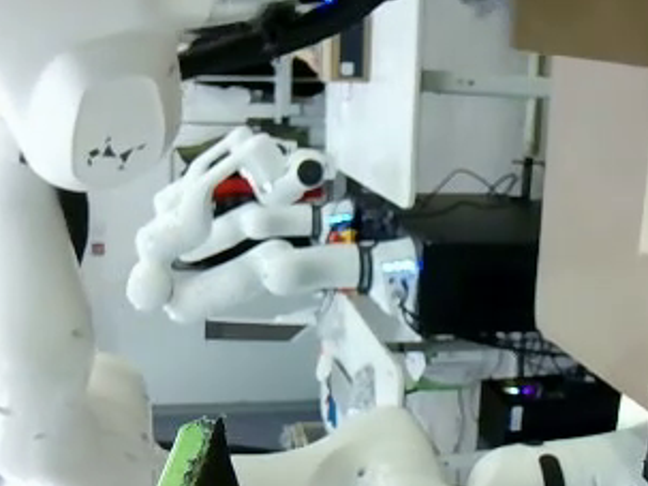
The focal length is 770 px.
(1) Farther one, the surface at (120, 58) or the surface at (510, 236)?
[a] the surface at (120, 58)
[b] the surface at (510, 236)
Solution: b
(2) How far does the camera sit from the surface at (379, 431)?
[a] 789 mm
[b] 381 mm
Solution: a
(3) Give the depth of the surface at (281, 377) relative to the camera.
[a] 5799 mm
[b] 1520 mm
[c] 2969 mm
[d] 11328 mm
Solution: a
(4) Given the surface at (616, 174) and the surface at (559, 268), return the one farther from the camera.
[a] the surface at (616, 174)
[b] the surface at (559, 268)
Solution: b
(5) Guess how far the surface at (172, 101) is from the lens.
[a] 189 mm
[b] 399 mm
Solution: b
